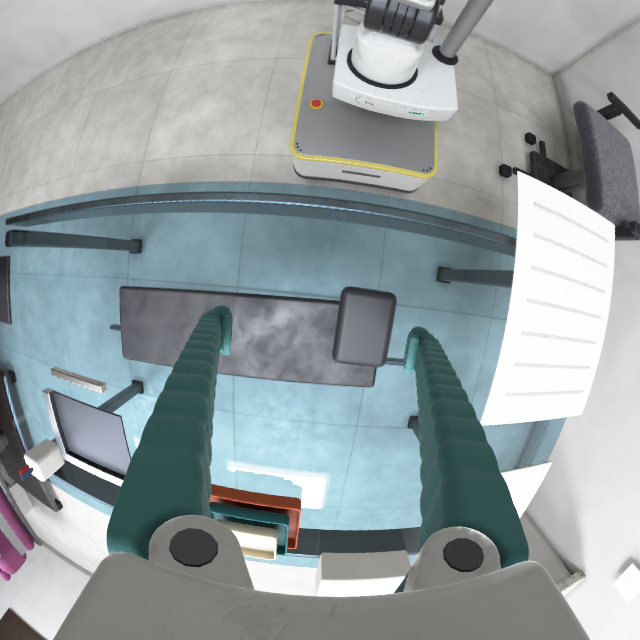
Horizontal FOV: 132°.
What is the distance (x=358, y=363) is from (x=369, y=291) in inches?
3.99

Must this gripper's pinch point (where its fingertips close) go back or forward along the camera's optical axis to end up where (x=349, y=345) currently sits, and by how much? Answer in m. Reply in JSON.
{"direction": "forward", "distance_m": 0.076}

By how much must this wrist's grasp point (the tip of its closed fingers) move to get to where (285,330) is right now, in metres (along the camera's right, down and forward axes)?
(-0.049, -0.004, 0.096)

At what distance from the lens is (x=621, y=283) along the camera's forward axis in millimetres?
773

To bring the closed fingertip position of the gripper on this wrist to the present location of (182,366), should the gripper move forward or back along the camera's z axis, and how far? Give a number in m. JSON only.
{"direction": "back", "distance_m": 0.172}

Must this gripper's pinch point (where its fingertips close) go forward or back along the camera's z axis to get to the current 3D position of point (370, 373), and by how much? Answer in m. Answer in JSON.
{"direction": "forward", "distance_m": 0.109}

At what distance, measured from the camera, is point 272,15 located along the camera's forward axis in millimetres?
877

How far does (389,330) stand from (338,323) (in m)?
0.072

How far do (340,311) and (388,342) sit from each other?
3.18 inches

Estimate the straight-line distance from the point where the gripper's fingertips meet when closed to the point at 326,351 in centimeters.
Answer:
10.6

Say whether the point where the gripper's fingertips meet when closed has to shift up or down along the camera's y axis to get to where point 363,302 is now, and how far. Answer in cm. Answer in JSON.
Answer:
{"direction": "up", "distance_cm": 4.2}

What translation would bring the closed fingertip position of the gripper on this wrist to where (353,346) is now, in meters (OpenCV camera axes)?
(0.046, 0.018, 0.076)

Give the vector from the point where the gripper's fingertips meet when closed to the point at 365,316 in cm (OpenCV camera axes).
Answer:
(6.2, -2.3, 6.9)

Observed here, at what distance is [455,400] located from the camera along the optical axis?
0.126 m

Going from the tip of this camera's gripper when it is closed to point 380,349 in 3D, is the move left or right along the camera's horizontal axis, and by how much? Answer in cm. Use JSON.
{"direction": "right", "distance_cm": 8.5}

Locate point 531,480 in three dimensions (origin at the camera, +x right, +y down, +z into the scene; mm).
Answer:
(534, 405, 476)

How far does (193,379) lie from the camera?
0.118 m

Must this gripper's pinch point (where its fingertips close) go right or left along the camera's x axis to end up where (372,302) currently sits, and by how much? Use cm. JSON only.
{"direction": "right", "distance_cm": 7.1}

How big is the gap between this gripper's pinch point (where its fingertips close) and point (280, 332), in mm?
112

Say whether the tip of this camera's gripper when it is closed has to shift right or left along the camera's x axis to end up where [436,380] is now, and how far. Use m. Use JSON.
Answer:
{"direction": "right", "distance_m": 0.070}
